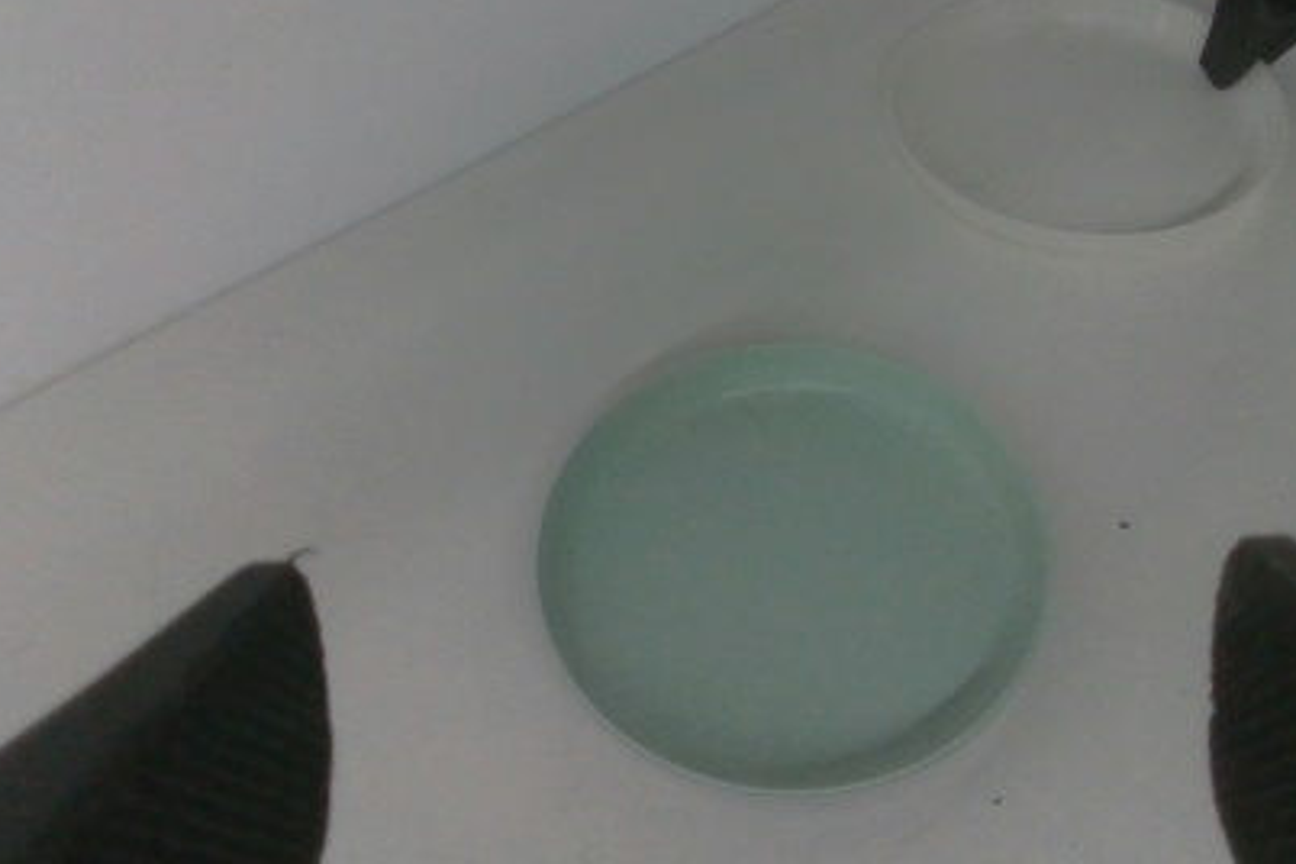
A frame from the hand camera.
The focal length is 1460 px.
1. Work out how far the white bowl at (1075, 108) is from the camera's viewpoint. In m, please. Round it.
about 0.71 metres
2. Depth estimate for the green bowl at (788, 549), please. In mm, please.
about 554 millimetres
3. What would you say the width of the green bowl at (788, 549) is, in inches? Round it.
about 7 inches
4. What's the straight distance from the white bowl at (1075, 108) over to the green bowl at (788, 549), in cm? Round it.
about 29 centimetres
